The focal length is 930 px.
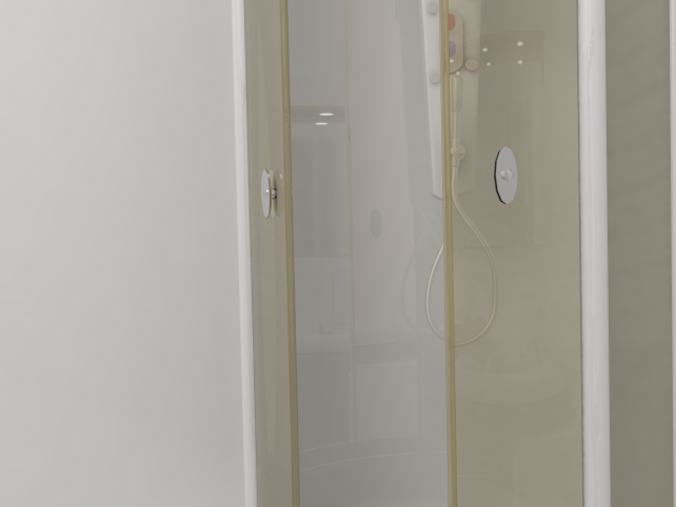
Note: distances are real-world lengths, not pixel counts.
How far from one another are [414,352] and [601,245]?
97 centimetres

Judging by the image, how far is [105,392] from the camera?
2579mm

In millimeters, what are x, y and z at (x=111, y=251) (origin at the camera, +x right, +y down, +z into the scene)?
(-617, -3, 2587)

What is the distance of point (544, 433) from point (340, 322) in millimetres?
945

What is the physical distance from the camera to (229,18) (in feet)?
8.64

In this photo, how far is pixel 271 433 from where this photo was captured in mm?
2129

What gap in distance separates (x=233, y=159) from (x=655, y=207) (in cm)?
123

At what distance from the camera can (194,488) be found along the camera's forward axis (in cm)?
260

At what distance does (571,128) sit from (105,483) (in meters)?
1.60

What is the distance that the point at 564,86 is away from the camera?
5.87ft

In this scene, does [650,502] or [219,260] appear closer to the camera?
[650,502]

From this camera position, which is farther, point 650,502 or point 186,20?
point 186,20

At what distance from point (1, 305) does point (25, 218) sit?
0.80 feet

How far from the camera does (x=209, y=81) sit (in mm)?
2624

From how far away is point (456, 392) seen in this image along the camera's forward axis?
1.80 meters

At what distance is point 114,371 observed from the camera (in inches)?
102

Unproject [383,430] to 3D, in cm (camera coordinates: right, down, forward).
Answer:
(13, 50, 263)

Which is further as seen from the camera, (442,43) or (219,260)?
(219,260)

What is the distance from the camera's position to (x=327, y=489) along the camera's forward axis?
2.61m

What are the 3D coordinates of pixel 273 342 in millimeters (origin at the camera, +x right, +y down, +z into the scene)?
(-146, 202, 2114)

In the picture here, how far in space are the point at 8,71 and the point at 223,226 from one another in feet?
2.28
